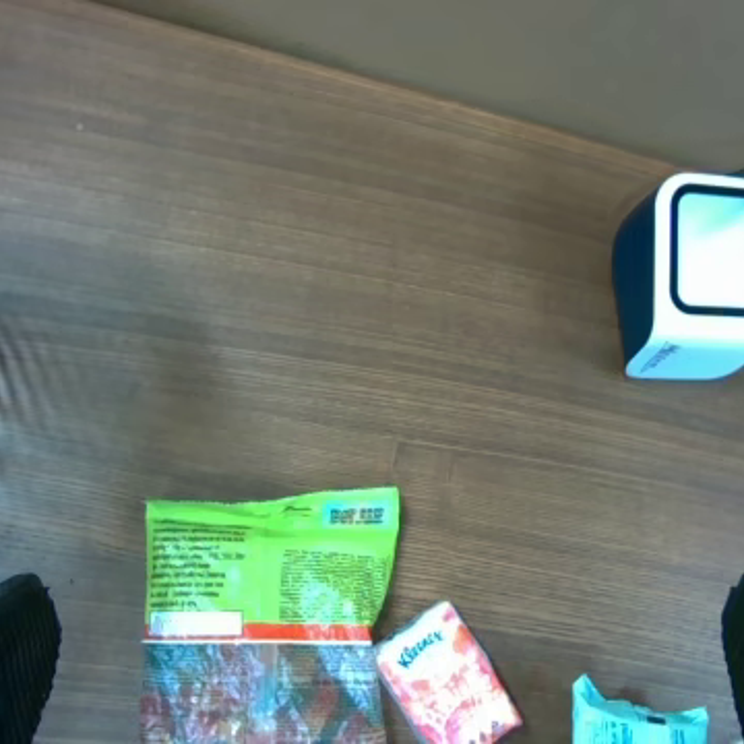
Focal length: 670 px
Are both of these false from the camera's view: 'the white barcode scanner is right of the gripper' and 'the gripper is left of the white barcode scanner'? -> no
If a crop mistakenly cut the white barcode scanner out of the photo, which half was kept, right or left? -> left
